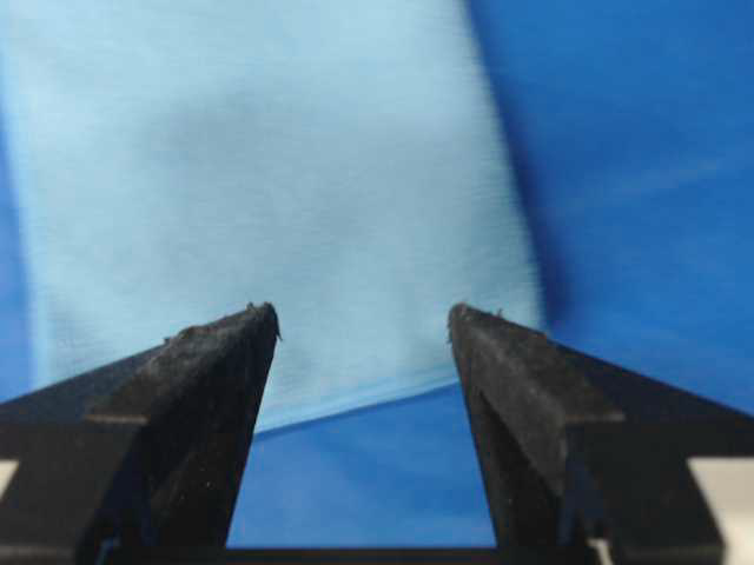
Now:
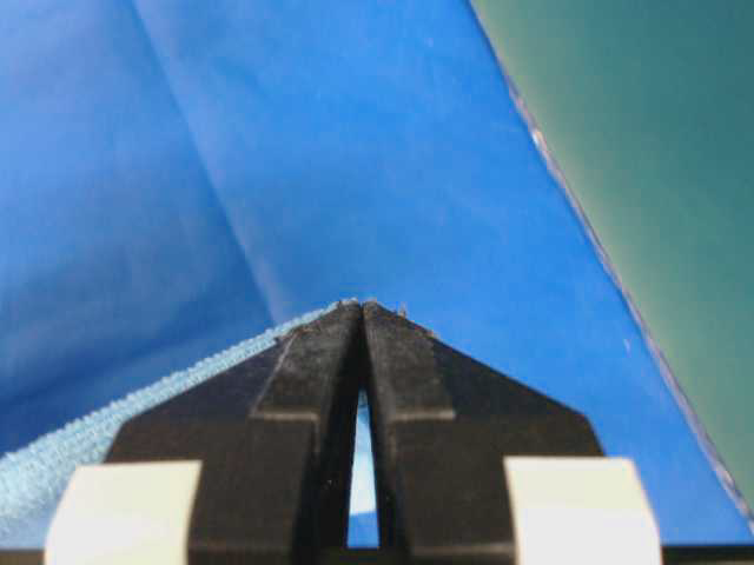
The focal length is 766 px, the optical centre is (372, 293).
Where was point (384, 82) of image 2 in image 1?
out of view
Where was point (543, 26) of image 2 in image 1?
out of view
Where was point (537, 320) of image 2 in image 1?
out of view
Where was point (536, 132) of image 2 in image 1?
out of view
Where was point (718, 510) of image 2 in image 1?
out of view
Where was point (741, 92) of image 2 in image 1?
out of view
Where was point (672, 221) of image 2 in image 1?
out of view
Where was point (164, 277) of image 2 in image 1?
[716, 42]
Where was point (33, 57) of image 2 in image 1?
out of view
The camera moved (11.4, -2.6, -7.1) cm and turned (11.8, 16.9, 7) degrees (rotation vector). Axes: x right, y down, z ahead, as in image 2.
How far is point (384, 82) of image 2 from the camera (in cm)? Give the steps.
Match in image 1: out of view, so can't triangulate
Depth ≈ 34.8 cm
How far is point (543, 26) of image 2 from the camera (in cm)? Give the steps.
Match in image 1: out of view, so can't triangulate
Depth ≈ 36.1 cm
